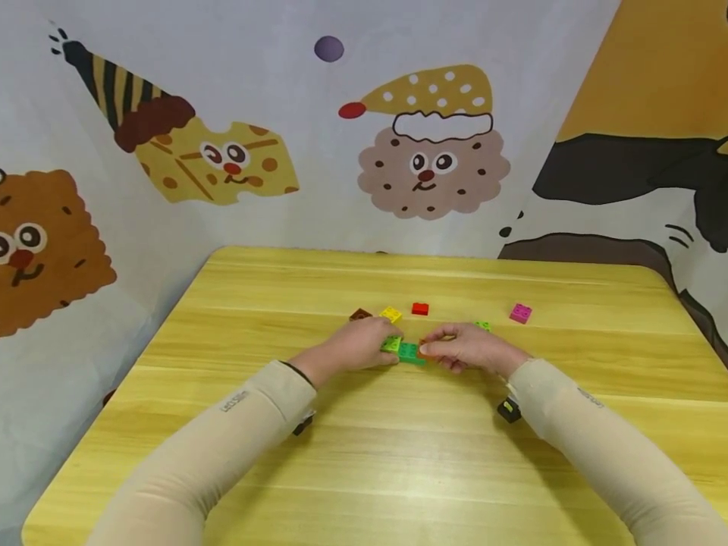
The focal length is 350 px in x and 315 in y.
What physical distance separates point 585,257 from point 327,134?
63.7 centimetres

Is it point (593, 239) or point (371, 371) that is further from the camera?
point (593, 239)

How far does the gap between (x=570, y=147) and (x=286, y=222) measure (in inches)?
22.13

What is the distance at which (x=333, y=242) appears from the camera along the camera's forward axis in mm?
806

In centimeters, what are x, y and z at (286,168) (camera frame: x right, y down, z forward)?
(-13.4, -20.3, 64.0)

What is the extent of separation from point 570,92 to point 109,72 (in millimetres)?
659

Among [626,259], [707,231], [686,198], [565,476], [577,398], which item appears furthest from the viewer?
[626,259]

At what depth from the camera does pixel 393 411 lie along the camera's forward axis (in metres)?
0.549

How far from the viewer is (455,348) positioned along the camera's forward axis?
51.7 cm

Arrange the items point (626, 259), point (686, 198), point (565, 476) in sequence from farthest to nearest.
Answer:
point (626, 259), point (686, 198), point (565, 476)

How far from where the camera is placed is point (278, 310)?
0.704 meters

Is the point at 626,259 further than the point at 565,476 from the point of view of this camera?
Yes

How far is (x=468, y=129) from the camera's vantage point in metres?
0.550

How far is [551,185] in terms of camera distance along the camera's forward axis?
24.55 inches

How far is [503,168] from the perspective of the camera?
59.6cm

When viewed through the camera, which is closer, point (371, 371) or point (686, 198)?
point (371, 371)

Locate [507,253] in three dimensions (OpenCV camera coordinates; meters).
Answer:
(0.333, -0.049, 0.795)

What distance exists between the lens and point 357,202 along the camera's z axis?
688 mm

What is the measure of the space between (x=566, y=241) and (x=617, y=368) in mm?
317

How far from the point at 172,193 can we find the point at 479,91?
569mm

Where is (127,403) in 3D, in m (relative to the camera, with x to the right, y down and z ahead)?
(-0.353, 0.217, 0.572)

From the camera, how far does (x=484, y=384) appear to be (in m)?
0.560

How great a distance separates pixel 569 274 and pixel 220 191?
75.8 cm
